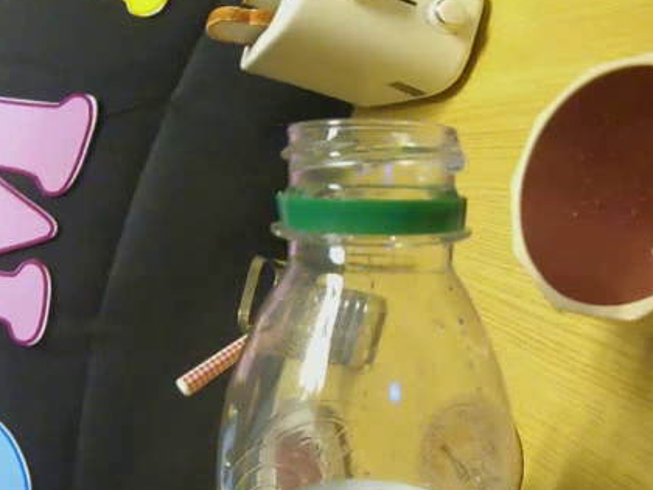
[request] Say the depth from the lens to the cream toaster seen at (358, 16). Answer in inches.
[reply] 13.9
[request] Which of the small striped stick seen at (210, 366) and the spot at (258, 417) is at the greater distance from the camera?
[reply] small striped stick seen at (210, 366)
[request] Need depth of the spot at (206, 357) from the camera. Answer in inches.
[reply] 25.0
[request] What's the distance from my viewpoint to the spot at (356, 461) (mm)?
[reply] 80
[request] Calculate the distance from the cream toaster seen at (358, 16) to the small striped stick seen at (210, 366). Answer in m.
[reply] 0.312
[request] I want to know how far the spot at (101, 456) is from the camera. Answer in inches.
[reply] 22.8
